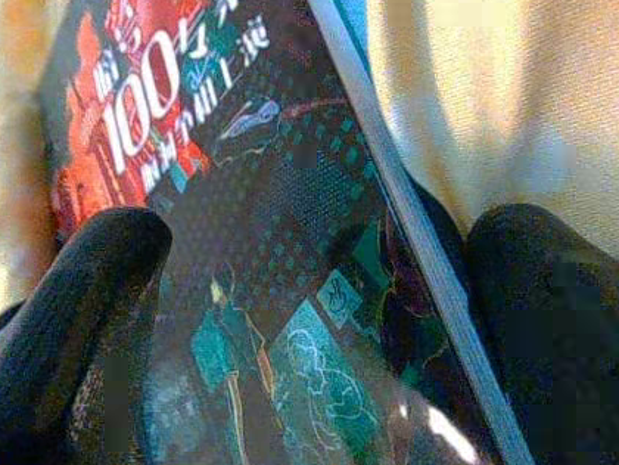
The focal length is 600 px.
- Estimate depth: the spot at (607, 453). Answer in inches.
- It's about 2.9 inches away.
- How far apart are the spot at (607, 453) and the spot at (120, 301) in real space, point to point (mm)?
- They're about 61 millimeters apart.
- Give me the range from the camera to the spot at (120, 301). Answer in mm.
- The camera is 77 millimeters from the spot at (120, 301).
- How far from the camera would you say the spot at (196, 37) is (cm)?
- I'd estimate 13.6 centimeters.
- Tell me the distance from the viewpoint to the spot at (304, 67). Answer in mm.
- About 110 millimeters from the camera.
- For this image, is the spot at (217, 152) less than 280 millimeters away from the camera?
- yep
